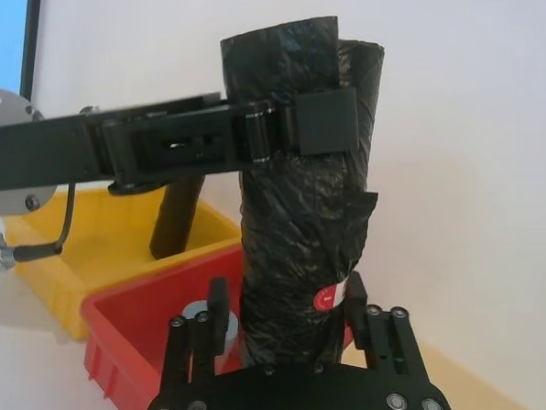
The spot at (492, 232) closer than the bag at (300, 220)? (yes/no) No.
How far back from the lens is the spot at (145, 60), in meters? 0.583
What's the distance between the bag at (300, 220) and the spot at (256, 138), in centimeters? 3.1
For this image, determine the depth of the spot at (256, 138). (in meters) 0.115
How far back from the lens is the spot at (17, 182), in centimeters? 14.2
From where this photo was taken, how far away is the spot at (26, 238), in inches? 13.5
